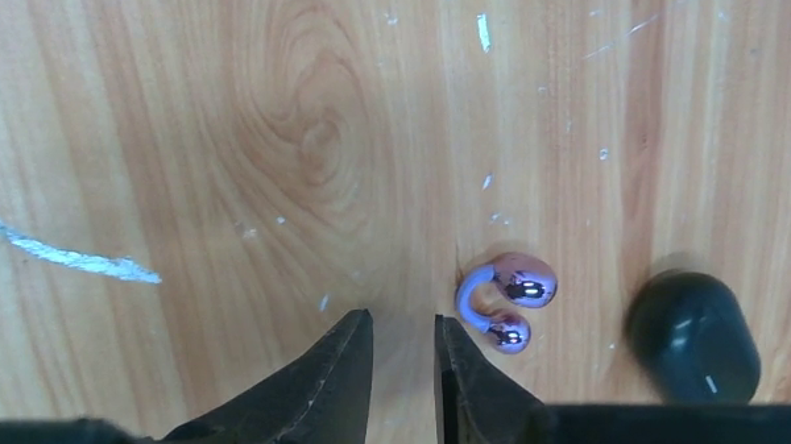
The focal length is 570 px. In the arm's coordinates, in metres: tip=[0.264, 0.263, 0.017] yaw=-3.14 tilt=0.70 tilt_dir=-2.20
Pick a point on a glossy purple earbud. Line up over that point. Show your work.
Glossy purple earbud: at (524, 278)
Going straight down, the gripper lands at: (390, 314)
Error right in the image ~ 0.034 m
Error up in the image ~ 0.010 m
Image right, in the arm's axes = (cos(yaw), sin(yaw)) = (cos(-3.14), sin(-3.14)) = (-1.000, -0.002)
Image up, in the arm's axes = (-sin(yaw), cos(yaw)) = (0.002, -1.000)
Move = error right * image right + error up * image up = 0.034 * (-1.000, -0.002) + 0.010 * (0.002, -1.000) = (-0.034, -0.010) m
Goal = tip + move = (0.264, 0.263) + (-0.034, -0.010) = (0.230, 0.253) m
Length of the move = sqrt((-0.034)**2 + (-0.010)**2) = 0.035 m
Lined up already (within 0.02 m)? 0.035 >= 0.02, so no
